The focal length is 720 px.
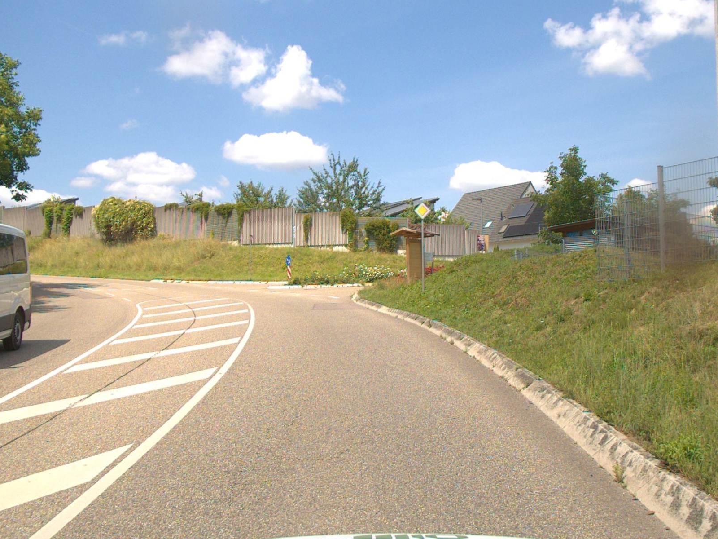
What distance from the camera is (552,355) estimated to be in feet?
34.5

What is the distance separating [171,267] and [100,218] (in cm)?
1611

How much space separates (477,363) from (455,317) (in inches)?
210

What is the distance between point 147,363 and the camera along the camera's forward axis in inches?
483

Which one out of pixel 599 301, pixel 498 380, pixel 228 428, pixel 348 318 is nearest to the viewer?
pixel 228 428

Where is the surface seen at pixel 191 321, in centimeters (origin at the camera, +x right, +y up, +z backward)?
(-489, -146, -2125)

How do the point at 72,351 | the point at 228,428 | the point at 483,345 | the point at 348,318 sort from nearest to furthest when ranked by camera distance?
the point at 228,428 → the point at 483,345 → the point at 72,351 → the point at 348,318

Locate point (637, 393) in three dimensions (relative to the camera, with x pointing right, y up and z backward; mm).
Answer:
(2566, -1084, -6637)

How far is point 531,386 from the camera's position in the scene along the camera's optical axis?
897 cm

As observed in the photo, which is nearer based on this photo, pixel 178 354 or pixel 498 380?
pixel 498 380

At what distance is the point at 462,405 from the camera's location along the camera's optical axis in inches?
328

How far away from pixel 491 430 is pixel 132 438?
3412 mm

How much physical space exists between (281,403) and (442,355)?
502cm

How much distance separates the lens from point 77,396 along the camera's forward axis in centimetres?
904

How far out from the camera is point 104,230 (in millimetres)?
73328

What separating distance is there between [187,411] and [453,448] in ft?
10.5

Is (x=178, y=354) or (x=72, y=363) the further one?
(x=178, y=354)

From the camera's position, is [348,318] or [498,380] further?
[348,318]

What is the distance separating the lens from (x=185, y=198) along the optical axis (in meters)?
78.5

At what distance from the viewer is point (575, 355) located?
996 cm

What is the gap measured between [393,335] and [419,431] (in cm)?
941

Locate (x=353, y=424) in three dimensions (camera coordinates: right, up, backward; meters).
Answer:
(-0.05, -1.50, -7.38)

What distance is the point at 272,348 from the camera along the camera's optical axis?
14.3 meters
